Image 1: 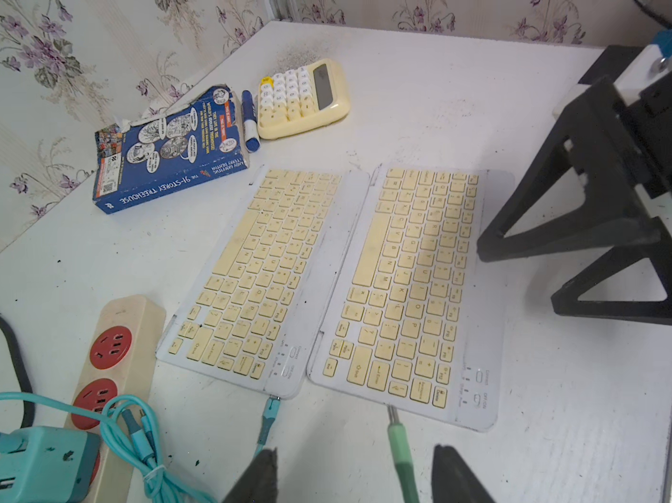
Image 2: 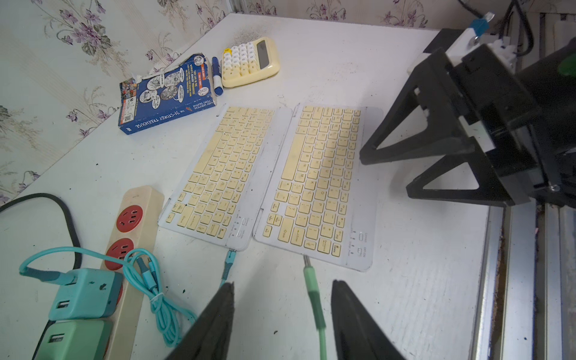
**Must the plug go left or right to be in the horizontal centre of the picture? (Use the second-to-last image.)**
Right

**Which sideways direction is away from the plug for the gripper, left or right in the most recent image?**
Right

